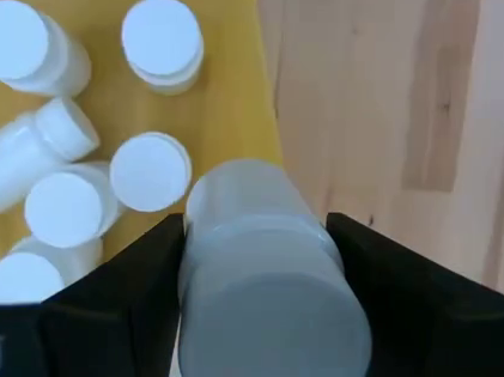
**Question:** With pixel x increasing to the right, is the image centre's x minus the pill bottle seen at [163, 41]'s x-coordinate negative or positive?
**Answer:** positive

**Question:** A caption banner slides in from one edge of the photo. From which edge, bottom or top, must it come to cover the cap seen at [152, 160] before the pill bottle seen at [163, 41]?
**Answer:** bottom

